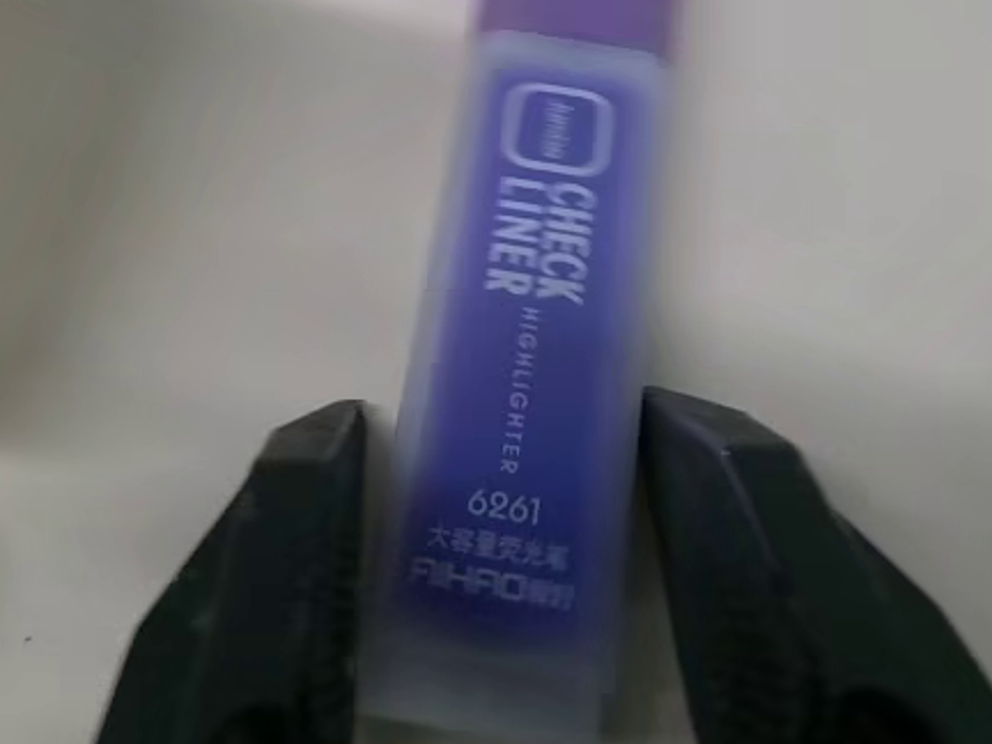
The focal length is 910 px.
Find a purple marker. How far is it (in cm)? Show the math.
Location: (531, 467)
Edges: (429, 272), (644, 295)
Apparent size = √((644 − 429)² + (295 − 272)²) = 216 px
True size ≈ 2.2 cm
Depth = focal length × true size / apparent size = 910 × 2.2 / 216 = 9.3 cm
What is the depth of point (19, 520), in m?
0.100
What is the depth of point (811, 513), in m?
0.070
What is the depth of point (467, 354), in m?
0.089
